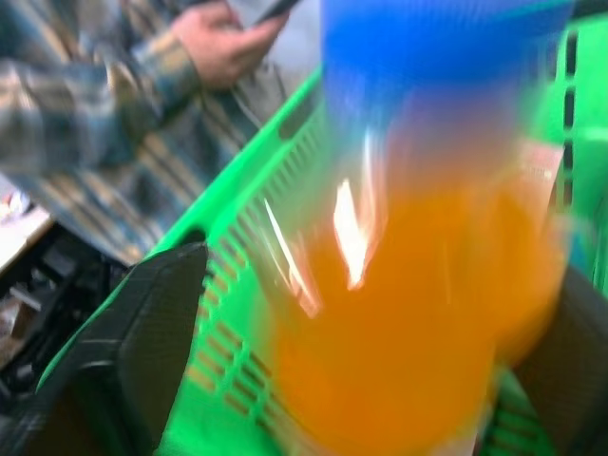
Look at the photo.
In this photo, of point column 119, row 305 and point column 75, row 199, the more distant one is point column 75, row 199.
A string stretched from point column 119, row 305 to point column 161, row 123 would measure 46.0 centimetres.
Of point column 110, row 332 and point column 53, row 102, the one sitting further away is point column 53, row 102.
